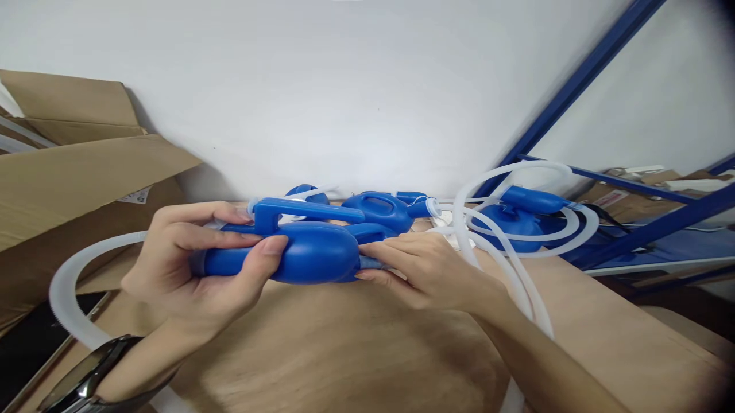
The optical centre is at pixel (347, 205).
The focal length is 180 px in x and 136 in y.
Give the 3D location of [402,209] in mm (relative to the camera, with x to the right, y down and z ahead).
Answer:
(138, 15, 446)

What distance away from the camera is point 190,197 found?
0.548 m

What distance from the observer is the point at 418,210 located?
0.453m

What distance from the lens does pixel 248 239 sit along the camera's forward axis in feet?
0.384

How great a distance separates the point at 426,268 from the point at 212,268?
159 millimetres

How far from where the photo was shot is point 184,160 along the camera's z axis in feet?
1.405

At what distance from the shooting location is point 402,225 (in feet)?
1.482

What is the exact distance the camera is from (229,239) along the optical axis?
4.39 inches

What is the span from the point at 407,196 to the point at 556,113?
18.94 inches

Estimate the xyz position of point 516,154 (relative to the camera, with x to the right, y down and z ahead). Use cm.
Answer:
(54.7, -21.7, 57.7)

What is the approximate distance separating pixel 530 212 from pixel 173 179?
95.7 cm

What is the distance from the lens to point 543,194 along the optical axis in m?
0.420

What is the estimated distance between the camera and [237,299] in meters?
0.111

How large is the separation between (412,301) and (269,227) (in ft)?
0.477

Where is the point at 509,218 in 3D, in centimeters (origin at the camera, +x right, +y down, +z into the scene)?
(45.1, 5.0, 49.5)

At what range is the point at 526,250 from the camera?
1.444 ft

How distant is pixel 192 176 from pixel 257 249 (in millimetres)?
580
